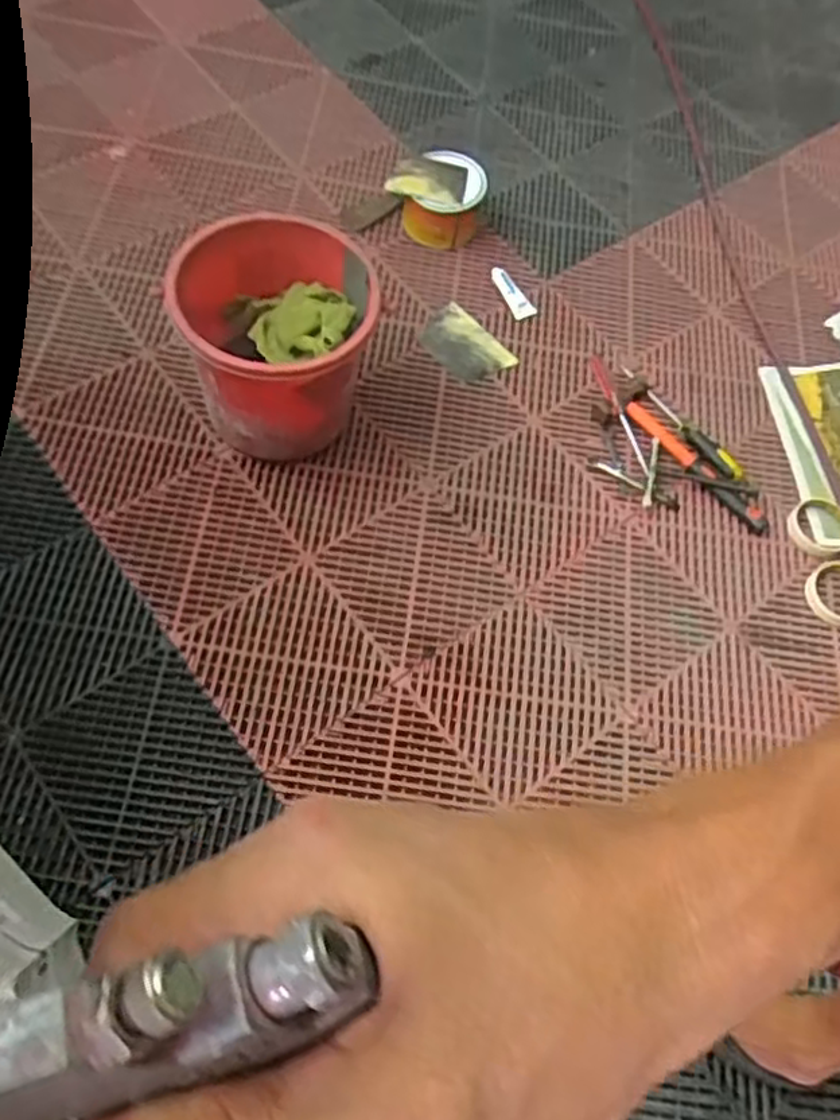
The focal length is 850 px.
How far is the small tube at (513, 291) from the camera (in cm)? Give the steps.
Edge pixels: (491, 268), (531, 318)
Real size ≈ 10.3 cm
Size in pixels = √((531 − 491)² + (318 − 268)²) = 64 px
Distance = focal length × real size ÷ size in pixels = 850 × 10.3 ÷ 64 = 136.8 cm
